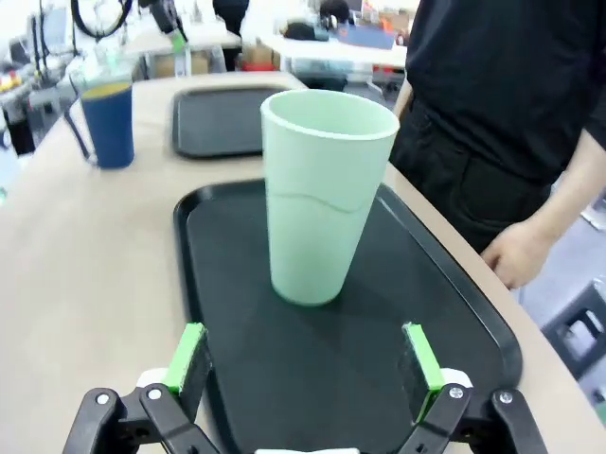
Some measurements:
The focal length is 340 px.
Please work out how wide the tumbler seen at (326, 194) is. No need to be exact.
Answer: I'd estimate 8 cm.
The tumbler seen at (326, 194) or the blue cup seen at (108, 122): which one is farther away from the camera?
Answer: The blue cup, it's more distant.
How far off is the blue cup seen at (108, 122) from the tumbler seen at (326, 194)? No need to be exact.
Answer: Approximately 34 cm.
